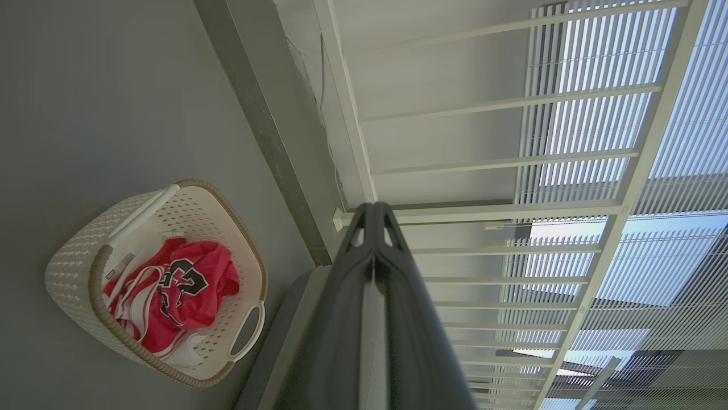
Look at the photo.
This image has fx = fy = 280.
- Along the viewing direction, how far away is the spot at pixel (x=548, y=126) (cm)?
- 84.8 centimeters.
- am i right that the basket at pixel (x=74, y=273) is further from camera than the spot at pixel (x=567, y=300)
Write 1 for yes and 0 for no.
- 0
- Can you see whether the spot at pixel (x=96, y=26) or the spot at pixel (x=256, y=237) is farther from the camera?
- The spot at pixel (x=256, y=237).
